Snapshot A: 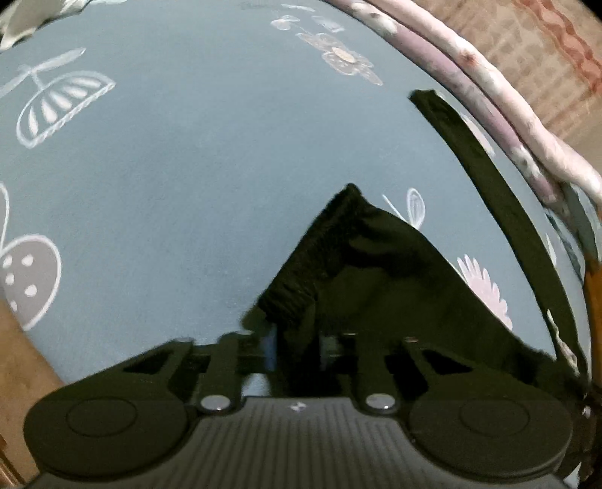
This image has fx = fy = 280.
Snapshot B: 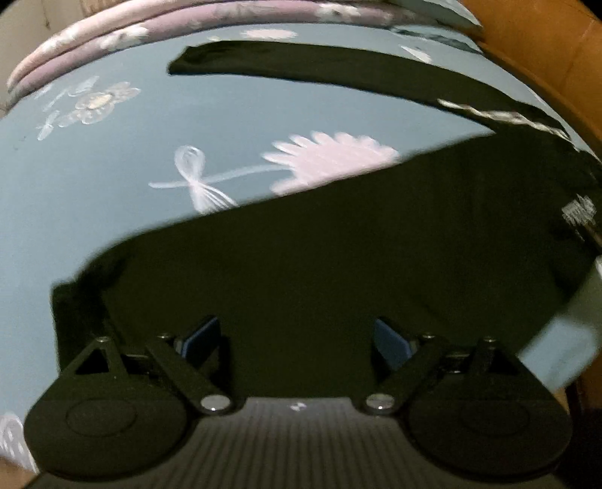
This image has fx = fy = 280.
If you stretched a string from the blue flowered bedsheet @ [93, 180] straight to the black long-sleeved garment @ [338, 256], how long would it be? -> Roughly 278 millimetres.
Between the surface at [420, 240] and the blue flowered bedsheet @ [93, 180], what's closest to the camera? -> The surface at [420, 240].
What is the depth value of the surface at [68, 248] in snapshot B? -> Roughly 198 millimetres.
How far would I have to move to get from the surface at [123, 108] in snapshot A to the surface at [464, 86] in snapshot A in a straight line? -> Roughly 1009 millimetres.
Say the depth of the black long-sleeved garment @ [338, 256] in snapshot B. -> Roughly 194 millimetres.
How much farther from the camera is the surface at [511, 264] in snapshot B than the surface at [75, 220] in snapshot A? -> 60 millimetres.
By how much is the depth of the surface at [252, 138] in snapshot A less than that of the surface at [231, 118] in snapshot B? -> 86 millimetres.
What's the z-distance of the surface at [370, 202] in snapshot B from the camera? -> Roughly 220 millimetres.
